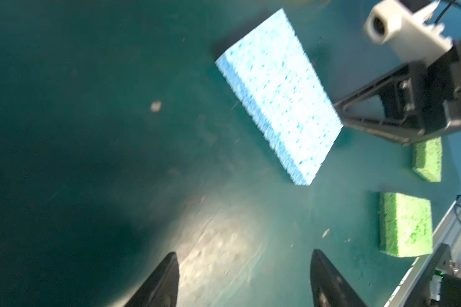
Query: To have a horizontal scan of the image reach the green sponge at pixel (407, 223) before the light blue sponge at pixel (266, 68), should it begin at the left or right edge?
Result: Right
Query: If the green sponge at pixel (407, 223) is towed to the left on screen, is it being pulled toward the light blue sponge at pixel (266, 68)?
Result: Yes
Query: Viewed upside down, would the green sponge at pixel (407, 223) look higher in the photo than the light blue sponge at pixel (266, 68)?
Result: Yes
